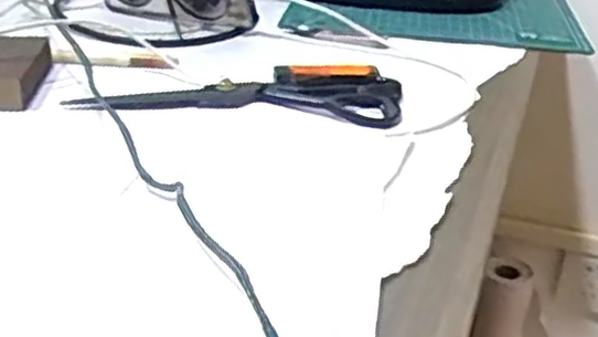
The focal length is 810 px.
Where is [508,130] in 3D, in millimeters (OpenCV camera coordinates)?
(147, -26, 571)

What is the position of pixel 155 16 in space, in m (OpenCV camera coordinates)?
(-0.137, -0.145, 0.765)

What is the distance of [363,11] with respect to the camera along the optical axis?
82.3 centimetres

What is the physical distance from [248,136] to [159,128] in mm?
68

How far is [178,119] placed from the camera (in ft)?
1.951

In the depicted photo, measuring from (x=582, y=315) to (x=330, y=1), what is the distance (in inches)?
22.31

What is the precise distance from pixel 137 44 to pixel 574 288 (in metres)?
0.688

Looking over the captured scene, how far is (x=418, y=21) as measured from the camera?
82.6 cm

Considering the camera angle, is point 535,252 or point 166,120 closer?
point 166,120

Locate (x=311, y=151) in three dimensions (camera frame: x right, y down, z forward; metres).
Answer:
(0.010, -0.013, 0.636)

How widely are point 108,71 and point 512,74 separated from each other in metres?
0.339

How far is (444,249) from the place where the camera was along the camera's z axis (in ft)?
1.418

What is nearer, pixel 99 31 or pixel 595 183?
pixel 99 31

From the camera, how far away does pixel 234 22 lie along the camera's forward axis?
0.747m

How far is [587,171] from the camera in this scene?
1.021m

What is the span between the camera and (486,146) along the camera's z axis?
0.551 metres

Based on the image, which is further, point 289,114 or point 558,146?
point 558,146

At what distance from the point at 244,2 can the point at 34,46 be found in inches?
7.79

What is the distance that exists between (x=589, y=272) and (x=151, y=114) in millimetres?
714

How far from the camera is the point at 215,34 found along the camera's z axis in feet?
2.485

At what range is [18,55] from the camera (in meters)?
0.594

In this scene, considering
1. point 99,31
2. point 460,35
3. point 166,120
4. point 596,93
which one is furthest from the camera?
point 596,93

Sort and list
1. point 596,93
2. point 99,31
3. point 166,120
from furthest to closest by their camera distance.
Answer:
point 596,93 > point 99,31 > point 166,120
